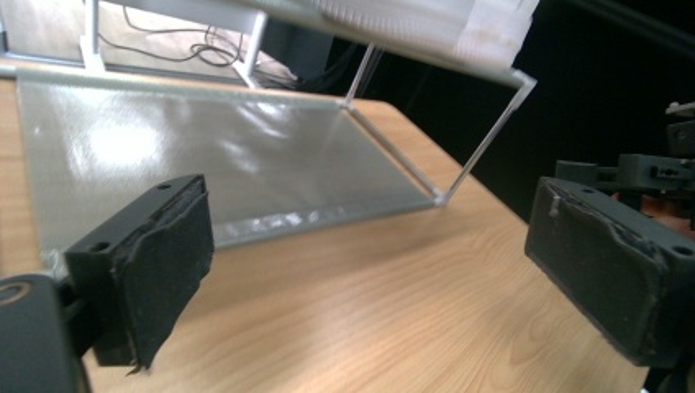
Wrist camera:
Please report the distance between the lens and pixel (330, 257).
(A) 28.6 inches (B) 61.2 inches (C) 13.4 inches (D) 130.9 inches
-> (C) 13.4 inches
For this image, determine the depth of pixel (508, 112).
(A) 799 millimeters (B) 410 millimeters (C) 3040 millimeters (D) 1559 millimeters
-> (B) 410 millimeters
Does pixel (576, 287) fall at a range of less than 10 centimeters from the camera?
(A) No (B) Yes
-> (B) Yes
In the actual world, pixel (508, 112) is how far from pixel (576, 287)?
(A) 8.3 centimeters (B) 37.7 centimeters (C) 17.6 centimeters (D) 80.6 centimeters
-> (B) 37.7 centimeters
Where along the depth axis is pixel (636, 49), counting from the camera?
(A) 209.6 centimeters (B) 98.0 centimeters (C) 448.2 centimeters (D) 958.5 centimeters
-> (B) 98.0 centimeters
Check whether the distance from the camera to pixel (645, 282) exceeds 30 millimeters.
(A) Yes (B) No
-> (A) Yes
